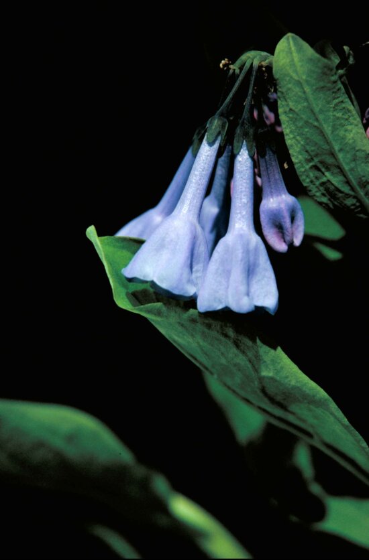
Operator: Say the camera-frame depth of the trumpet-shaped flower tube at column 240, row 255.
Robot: Around 118 mm
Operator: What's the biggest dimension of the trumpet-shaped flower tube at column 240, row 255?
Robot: Around 24 mm
